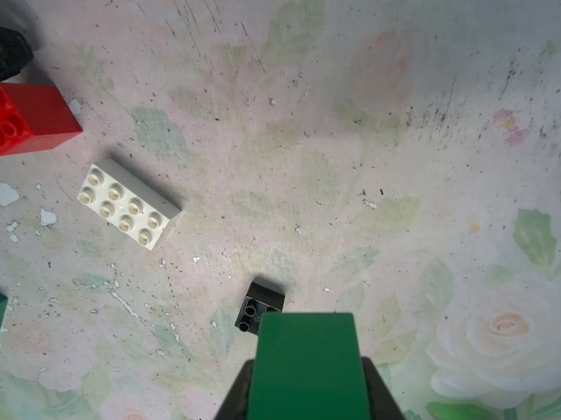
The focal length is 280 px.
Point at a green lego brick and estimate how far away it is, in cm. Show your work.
Position in the image: (307, 393)
Endpoints: (251, 381), (365, 381)
Size in the image = 365 - 251 = 114 px
True size ≈ 3.0 cm
Depth = focal length * true size / size in the image = 280 * 3.0 / 114 = 7.4 cm
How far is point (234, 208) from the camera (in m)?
0.220
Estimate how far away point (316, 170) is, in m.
0.206
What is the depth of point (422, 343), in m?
0.246
